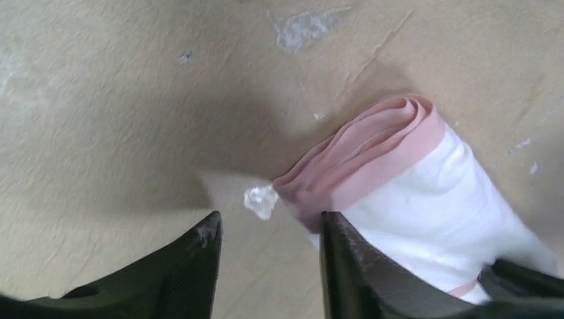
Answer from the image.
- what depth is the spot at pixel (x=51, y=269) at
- 15.2 cm.
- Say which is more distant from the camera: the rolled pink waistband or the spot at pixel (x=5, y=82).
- The rolled pink waistband.
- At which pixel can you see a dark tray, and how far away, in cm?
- There isn't a dark tray in this view.
